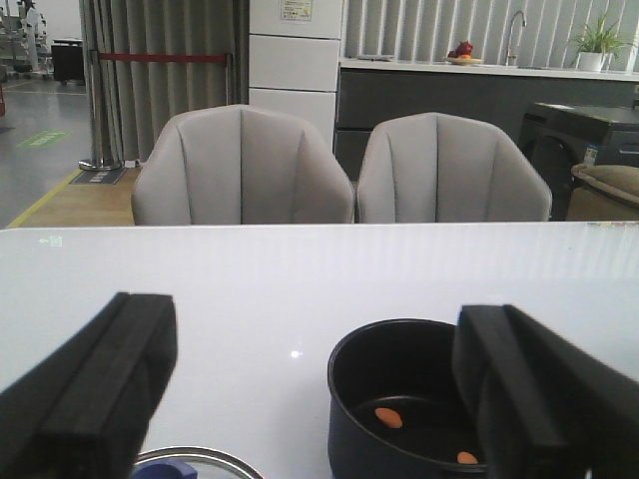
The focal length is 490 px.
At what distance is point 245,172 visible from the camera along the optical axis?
3.871ft

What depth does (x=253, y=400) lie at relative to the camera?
0.47 metres

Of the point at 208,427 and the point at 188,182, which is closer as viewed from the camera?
the point at 208,427

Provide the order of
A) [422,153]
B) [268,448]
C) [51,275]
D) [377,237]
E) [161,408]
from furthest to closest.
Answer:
[422,153], [377,237], [51,275], [161,408], [268,448]

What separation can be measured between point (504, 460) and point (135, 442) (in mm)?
63

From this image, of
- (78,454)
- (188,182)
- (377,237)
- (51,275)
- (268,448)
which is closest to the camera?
(78,454)

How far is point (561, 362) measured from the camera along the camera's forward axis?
0.08 meters

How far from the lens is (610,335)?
0.62 metres

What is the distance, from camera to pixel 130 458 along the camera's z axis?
0.273 ft

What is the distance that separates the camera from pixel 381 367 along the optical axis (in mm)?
469

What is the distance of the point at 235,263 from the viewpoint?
0.75m

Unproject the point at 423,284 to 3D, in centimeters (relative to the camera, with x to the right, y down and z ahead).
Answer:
(15.3, 10.0, 72.6)

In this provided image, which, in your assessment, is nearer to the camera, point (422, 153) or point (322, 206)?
point (322, 206)

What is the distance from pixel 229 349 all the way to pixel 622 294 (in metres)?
0.58

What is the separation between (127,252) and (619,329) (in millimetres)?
703

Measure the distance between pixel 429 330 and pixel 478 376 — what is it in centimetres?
37.6

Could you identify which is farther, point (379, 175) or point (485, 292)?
point (379, 175)

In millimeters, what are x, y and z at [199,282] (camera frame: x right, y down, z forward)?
(-171, 93, 692)

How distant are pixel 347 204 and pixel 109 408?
41.30 inches

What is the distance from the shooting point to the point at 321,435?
0.44 meters

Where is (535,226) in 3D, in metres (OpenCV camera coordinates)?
(0.433, 0.018, 0.990)

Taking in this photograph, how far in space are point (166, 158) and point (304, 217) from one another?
13.22 inches

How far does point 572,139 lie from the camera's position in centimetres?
206.3
